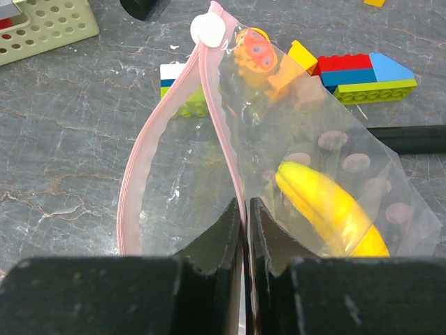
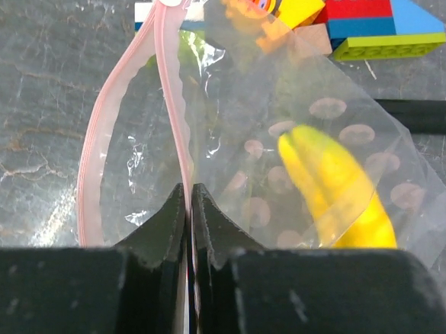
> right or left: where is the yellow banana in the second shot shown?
right
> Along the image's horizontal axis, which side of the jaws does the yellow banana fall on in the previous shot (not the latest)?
right
